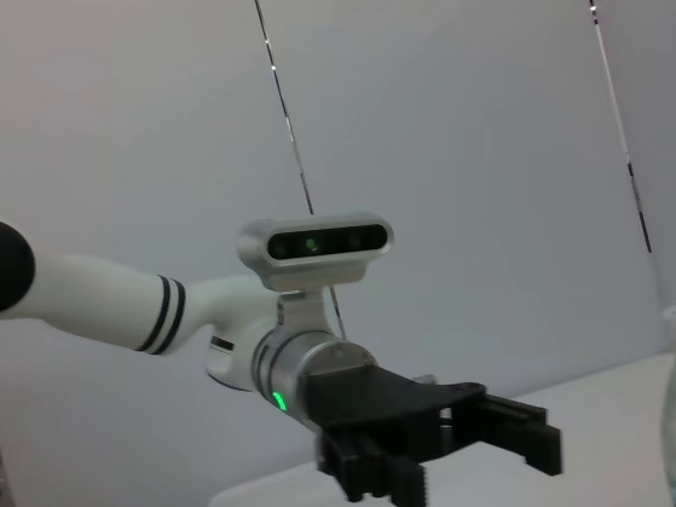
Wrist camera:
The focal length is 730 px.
Pick the farther one: the spot at 554,149 or the spot at 659,451.
a: the spot at 554,149
b: the spot at 659,451
a
Compute the depth of the spot at 552,125 in camera coordinates.
a: 1.60 meters
b: 0.90 meters
c: 2.82 meters
d: 0.51 meters
b
From the spot at 554,149, how far is the spot at 659,451?
a: 0.40 meters
b: 0.19 meters
a
What's the depth of the spot at 317,473 in this frame?
a: 0.45 meters
b: 2.72 meters
c: 1.49 meters
d: 0.81 meters
d
What's the distance from my viewpoint to the spot at 217,44?
a: 1.18 meters
b: 0.84 meters
b
Between the spot at 157,101 and the spot at 282,176, how far is it?
a: 0.09 meters
b: 0.30 meters
c: 0.05 meters
d: 0.16 meters
d
Give me the range from the camera to the spot at 157,101.
a: 1.69 meters
b: 0.83 meters
c: 0.41 meters
b
